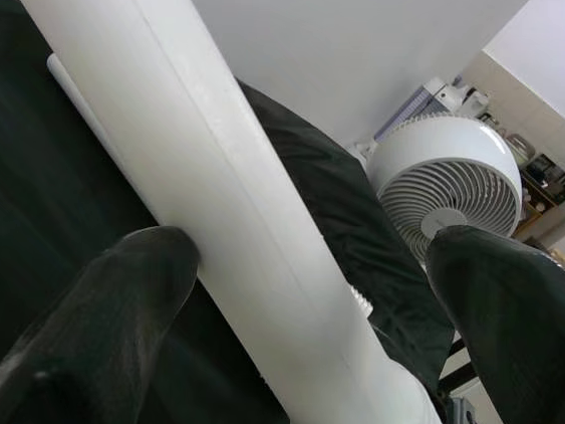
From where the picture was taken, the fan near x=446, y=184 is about 70.0 cm away.
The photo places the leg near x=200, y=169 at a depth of 8.7 cm.
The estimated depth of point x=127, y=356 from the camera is 6.3 cm.
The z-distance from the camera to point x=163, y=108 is 8.3 cm.
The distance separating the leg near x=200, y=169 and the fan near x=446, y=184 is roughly 68.3 cm.
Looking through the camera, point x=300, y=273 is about 9.5 cm away.
